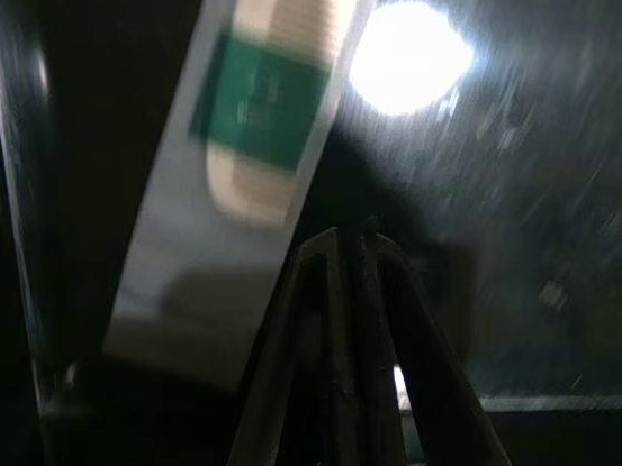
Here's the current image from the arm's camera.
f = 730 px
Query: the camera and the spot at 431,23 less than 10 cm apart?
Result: No.
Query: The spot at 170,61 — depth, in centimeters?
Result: Its depth is about 18.5 cm.
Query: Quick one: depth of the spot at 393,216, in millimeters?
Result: That's 194 mm.
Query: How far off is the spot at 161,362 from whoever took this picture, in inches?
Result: Somewhere near 7.7 in.
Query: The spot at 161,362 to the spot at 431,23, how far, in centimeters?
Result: I'd say 11.3 cm.
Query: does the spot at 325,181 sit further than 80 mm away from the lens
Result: Yes.
